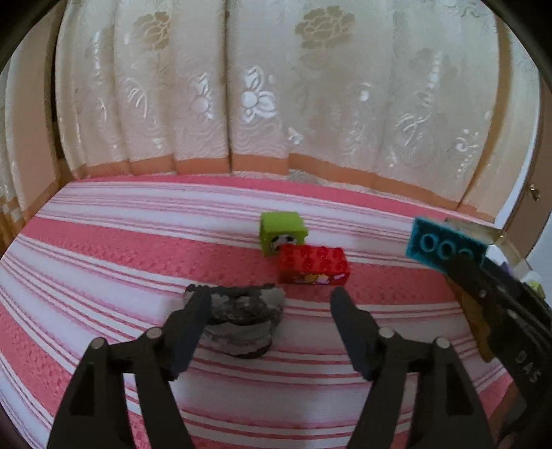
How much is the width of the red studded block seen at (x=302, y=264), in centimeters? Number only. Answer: 3.5
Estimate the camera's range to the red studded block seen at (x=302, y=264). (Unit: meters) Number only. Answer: 0.177
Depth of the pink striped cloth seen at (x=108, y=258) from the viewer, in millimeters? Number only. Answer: 176
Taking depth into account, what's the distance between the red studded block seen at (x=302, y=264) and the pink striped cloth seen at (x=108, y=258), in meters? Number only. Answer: 0.200
